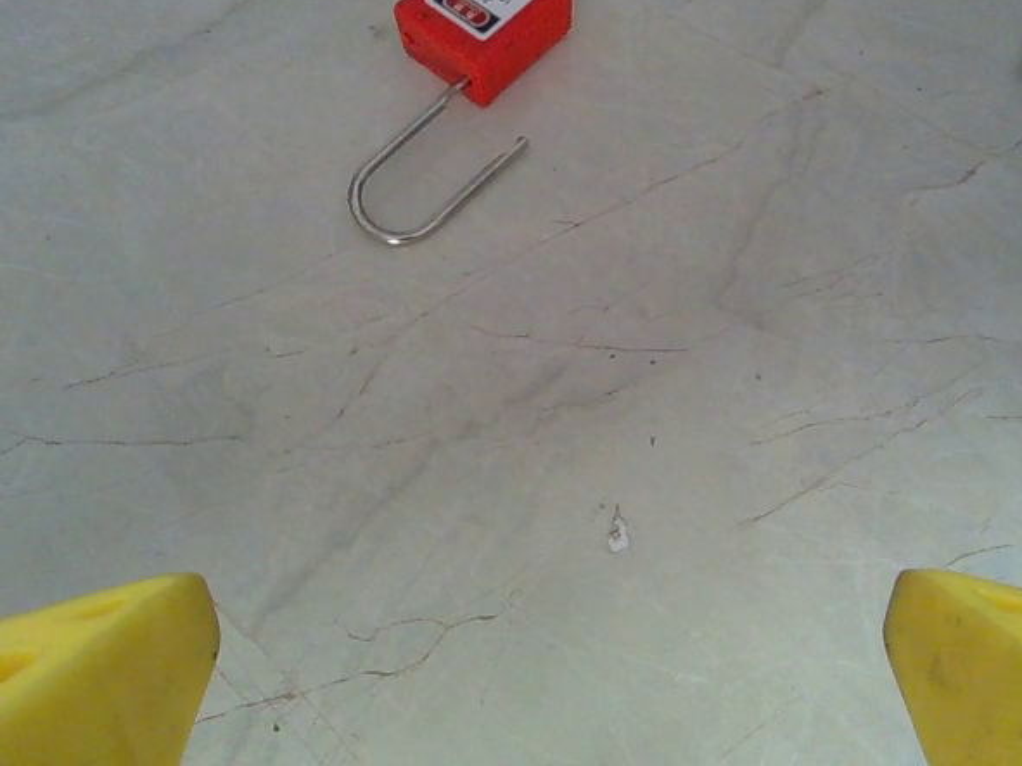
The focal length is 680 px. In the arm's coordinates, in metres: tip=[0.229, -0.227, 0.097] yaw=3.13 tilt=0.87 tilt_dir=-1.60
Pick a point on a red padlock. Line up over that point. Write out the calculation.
Red padlock: pixel (478, 23)
Spot straight below the gripper: (541, 627)
Gap right in the image ≈ -0.018 m
Gap up in the image ≈ 0.175 m
Image right, in the arm's axes = (cos(yaw), sin(yaw)) = (cos(3.13), sin(3.13)) = (-1.000, 0.012)
Image up, in the arm's axes = (-sin(yaw), cos(yaw)) = (-0.012, -1.000)
Move = gap right × image right + gap up × image up = -0.018 × (-1.000, 0.012) + 0.175 × (-0.012, -1.000) = (0.016, -0.175) m
Goal = tip + move = (0.229, -0.227) + (0.016, -0.175) = (0.245, -0.402) m
Distance to move = √(0.016² + (-0.175)²) = 0.176 m
Lined up before the move (within 0.02 m)? 0.176 ≥ 0.02, so no
